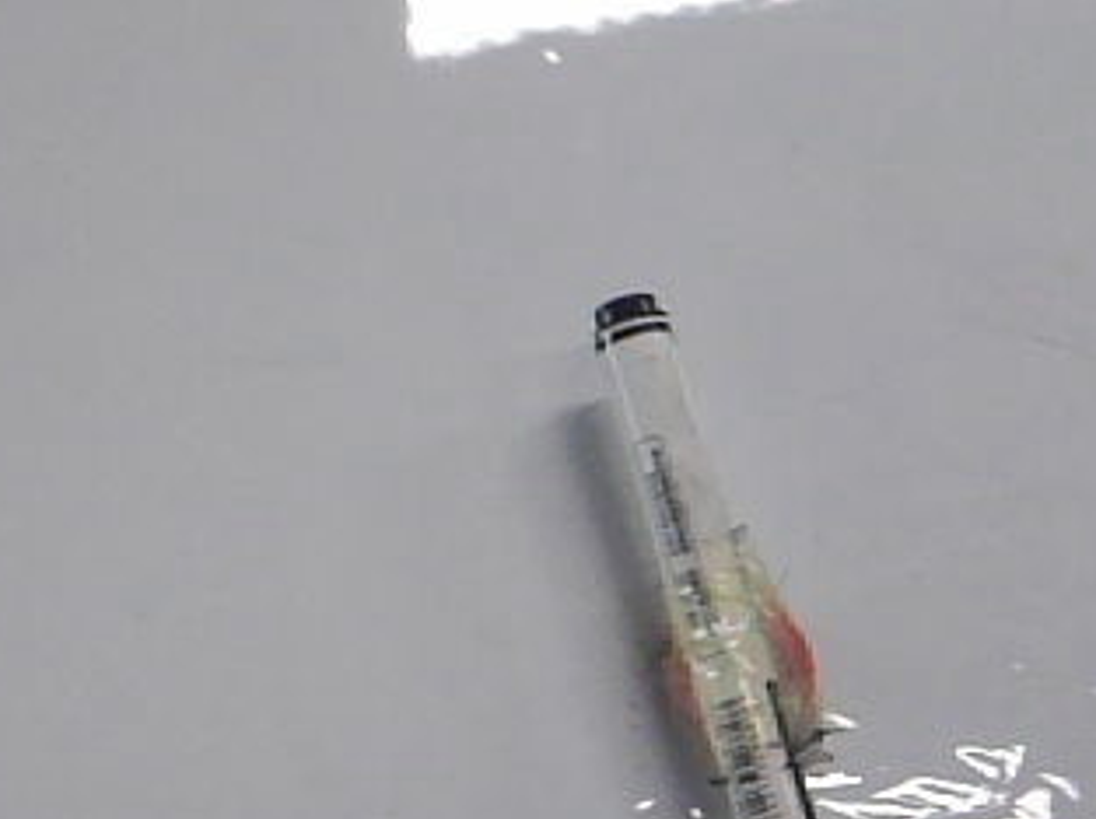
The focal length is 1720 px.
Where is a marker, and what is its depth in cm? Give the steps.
Location: (740, 659)
Edge pixels: (667, 669), (789, 616)
Apparent size = √((789 − 667)² + (669 − 616)²) = 133 px
Real size ≈ 2.6 cm
Distance = focal length × real size / apparent size = 1720 × 2.6 / 133 = 33.6 cm
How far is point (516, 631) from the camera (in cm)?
34.6
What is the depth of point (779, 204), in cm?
36.5
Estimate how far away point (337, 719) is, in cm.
34.2
